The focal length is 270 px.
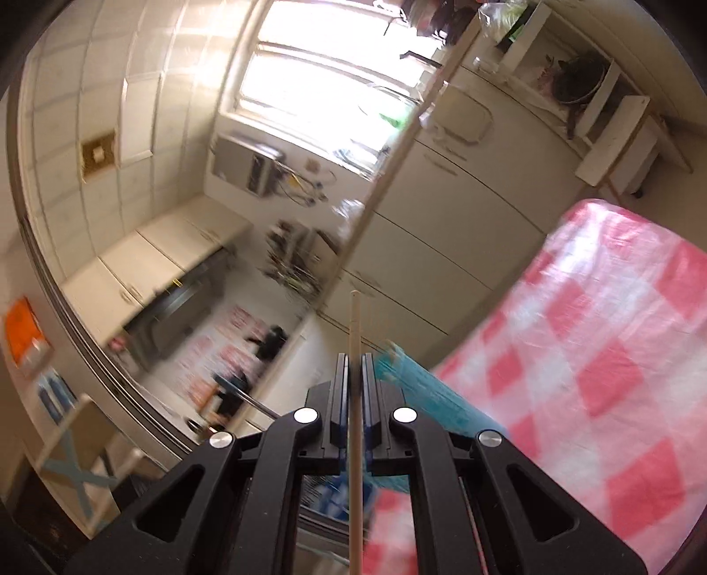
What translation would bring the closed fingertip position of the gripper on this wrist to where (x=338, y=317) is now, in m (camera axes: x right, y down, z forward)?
(-0.101, 0.088, 1.497)

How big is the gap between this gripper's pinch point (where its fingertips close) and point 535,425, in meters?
0.20

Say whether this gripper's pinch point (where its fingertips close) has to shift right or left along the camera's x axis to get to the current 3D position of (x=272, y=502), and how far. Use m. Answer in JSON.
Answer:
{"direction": "left", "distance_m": 0.020}

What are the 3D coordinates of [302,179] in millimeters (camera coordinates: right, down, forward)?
(-372, -819, 1752)

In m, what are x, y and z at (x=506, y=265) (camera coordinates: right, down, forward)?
(0.676, -0.140, 1.079)

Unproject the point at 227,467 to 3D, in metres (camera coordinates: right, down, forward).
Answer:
(-0.035, 0.047, 0.058)

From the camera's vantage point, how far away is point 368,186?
1648 millimetres

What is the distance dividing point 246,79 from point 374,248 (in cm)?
173.9

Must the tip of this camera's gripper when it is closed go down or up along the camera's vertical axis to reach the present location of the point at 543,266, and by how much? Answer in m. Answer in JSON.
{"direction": "up", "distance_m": 0.079}

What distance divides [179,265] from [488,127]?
189.6 centimetres

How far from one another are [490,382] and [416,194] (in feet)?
2.99

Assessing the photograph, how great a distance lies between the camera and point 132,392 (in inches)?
20.46

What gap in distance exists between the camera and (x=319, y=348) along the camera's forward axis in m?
1.51

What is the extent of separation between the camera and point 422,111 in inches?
32.18

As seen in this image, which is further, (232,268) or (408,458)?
(232,268)

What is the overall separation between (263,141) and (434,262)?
4.859 ft

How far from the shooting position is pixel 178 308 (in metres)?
1.46

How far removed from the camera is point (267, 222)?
2.06m

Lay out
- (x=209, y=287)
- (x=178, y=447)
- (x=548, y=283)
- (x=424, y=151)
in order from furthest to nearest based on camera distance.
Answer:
(x=209, y=287)
(x=424, y=151)
(x=178, y=447)
(x=548, y=283)

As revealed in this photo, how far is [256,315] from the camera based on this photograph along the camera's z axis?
2068 millimetres

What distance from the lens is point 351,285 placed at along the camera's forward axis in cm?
145.0

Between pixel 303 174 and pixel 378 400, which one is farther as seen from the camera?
pixel 303 174

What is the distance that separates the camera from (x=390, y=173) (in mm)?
1031

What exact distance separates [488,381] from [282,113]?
2039 mm

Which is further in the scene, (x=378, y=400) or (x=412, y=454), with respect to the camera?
(x=378, y=400)

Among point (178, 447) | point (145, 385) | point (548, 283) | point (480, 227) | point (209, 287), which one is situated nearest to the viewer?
point (548, 283)

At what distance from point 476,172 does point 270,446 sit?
109.7 cm
